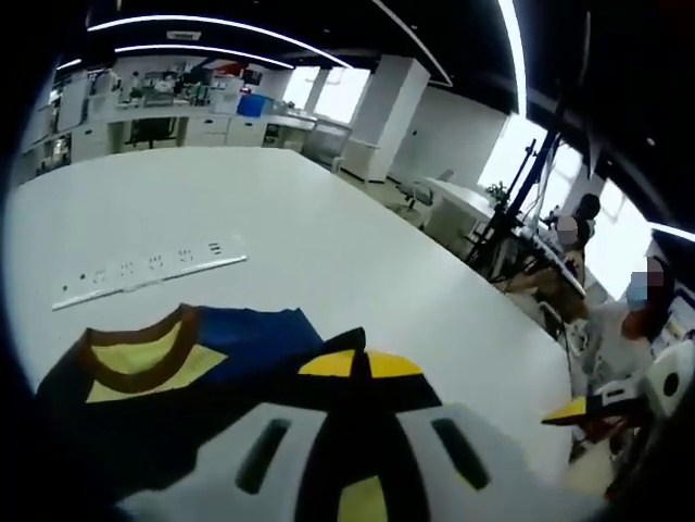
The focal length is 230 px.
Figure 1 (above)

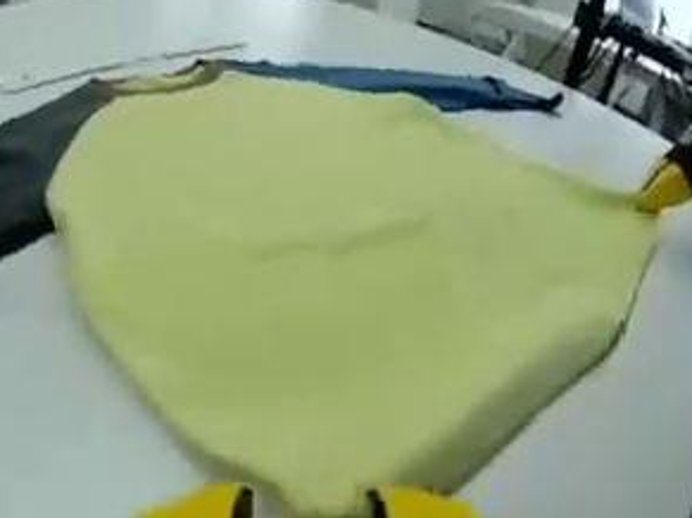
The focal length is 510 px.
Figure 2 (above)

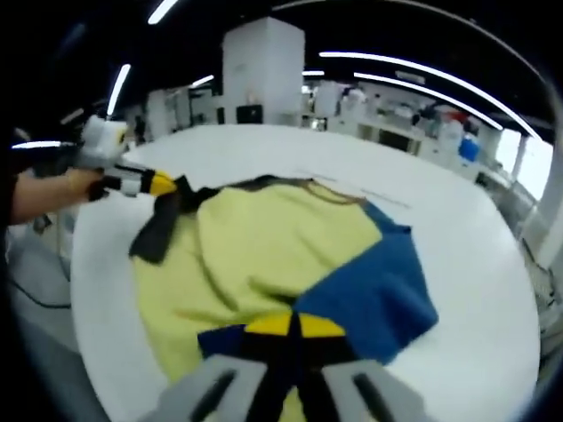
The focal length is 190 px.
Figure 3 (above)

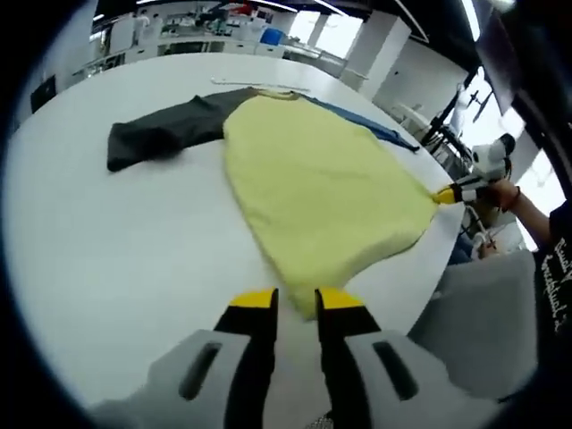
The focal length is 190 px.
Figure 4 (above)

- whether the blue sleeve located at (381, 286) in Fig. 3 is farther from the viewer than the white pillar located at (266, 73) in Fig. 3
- Nope.
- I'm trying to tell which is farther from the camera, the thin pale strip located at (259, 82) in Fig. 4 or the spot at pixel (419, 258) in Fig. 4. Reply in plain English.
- Looks like the thin pale strip located at (259, 82) in Fig. 4.
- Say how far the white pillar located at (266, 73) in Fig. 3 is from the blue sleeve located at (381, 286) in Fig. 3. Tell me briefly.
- About 291 centimeters, straight-line.
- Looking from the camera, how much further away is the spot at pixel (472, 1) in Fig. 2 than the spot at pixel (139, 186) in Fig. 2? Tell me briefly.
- 441 centimeters, approximately.
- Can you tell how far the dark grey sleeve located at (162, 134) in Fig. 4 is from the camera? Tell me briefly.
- About 16 centimeters from the camera.
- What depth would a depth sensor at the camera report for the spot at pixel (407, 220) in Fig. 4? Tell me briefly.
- Roughly 26 centimeters from the viewpoint.
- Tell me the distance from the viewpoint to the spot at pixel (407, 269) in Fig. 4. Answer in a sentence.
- I'd estimate 20 centimeters.
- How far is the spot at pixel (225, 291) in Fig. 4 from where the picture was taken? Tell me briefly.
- Looks like 13 centimeters.
